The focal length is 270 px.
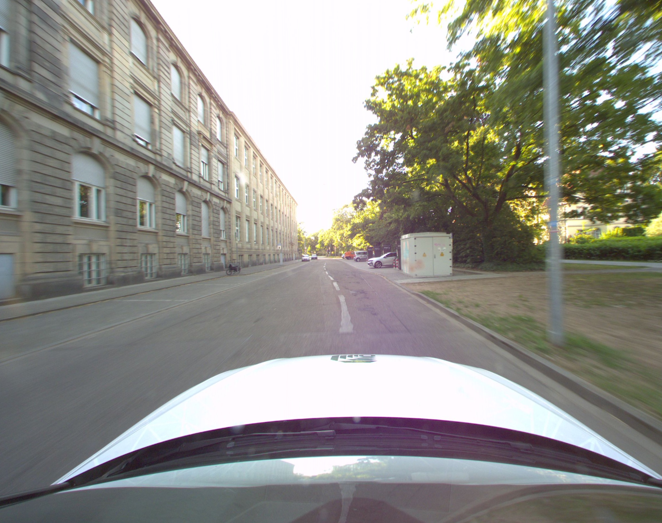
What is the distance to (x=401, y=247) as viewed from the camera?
17.8m

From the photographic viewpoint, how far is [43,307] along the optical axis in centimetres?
870

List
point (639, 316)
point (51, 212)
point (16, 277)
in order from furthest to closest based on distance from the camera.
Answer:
1. point (51, 212)
2. point (16, 277)
3. point (639, 316)

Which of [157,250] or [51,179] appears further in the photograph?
[157,250]

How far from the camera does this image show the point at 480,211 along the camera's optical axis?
1957 cm

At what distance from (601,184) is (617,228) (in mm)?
27128

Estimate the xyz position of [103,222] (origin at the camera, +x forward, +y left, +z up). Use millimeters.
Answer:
(13368, 10451, 1811)

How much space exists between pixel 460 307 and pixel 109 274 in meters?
15.0

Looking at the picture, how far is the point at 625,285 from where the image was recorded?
6.95m

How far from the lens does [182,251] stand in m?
19.4

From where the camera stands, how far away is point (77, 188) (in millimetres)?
12091

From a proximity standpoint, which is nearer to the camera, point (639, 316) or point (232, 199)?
point (639, 316)

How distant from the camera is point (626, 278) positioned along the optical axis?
785cm

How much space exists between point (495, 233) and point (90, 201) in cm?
2157

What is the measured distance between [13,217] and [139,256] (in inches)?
229

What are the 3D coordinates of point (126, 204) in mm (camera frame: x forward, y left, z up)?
(14232, 10113, 2823)

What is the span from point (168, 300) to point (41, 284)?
4277mm

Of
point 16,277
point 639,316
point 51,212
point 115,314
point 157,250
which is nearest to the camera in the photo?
point 639,316

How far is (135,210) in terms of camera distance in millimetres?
14815

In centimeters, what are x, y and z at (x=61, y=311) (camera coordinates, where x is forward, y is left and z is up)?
(860, 782, -141)

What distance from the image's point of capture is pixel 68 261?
11337mm

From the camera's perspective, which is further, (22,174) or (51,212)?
(51,212)

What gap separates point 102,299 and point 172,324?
5562mm
